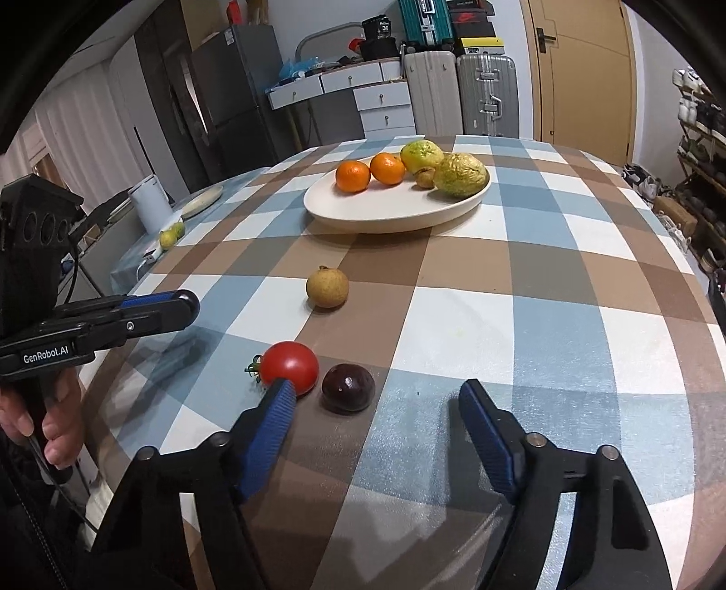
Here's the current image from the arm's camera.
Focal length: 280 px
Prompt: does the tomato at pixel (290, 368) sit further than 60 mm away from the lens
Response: Yes

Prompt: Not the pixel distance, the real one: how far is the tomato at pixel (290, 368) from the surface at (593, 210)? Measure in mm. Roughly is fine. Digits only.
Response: 336

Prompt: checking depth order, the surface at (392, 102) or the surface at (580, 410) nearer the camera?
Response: surface at (580, 410)

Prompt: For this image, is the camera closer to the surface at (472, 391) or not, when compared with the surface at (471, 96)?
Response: Yes

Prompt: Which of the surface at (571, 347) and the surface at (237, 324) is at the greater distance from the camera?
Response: surface at (237, 324)

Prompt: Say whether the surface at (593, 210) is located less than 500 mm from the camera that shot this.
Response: Yes

